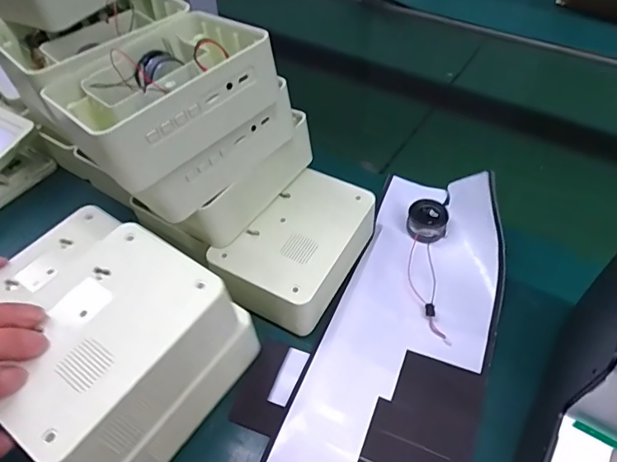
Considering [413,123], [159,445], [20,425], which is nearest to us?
[20,425]

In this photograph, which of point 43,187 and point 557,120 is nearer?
point 43,187

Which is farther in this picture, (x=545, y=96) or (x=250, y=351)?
(x=545, y=96)

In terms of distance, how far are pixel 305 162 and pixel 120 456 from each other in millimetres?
281

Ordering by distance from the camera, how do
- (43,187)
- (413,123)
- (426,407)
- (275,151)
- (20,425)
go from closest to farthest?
(20,425)
(426,407)
(275,151)
(43,187)
(413,123)

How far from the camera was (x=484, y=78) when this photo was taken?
2.197 ft

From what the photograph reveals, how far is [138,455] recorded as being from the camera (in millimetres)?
301

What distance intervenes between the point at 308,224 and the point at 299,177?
0.057 m

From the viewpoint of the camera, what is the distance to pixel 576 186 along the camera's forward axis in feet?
1.754

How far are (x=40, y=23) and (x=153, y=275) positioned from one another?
0.222 metres

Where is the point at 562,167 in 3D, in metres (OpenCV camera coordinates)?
(0.300, -0.075, 0.548)

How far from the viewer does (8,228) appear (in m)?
0.508

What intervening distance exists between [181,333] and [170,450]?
0.362 feet

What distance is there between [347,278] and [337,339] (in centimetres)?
6.5

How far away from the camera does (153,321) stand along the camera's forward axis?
0.950 feet

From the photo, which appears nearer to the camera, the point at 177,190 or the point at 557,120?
the point at 177,190

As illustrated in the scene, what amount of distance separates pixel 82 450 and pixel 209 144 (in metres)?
0.204

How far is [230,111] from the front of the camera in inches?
12.95

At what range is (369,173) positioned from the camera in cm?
54.9

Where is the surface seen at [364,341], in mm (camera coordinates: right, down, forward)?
(47, 94, 391)

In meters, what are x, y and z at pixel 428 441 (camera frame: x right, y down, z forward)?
(0.089, 0.157, 0.345)

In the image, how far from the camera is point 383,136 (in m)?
0.588

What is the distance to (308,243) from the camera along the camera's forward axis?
0.400 metres
